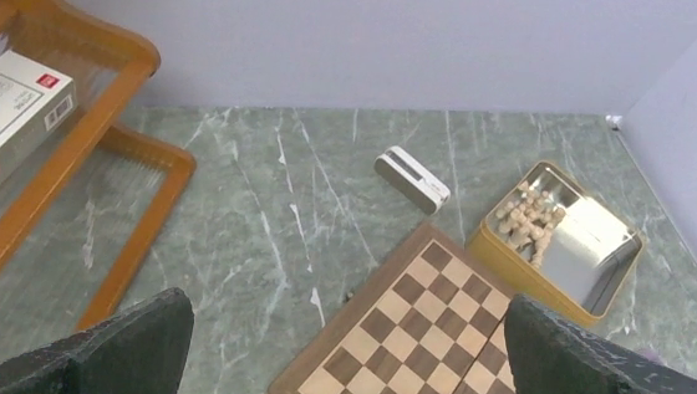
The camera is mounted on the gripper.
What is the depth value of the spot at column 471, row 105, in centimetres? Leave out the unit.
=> 84.9
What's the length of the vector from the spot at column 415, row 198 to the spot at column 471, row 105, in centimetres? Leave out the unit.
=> 23.4
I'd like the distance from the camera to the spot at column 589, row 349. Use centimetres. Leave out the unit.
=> 9.4
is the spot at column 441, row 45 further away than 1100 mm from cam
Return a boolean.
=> false
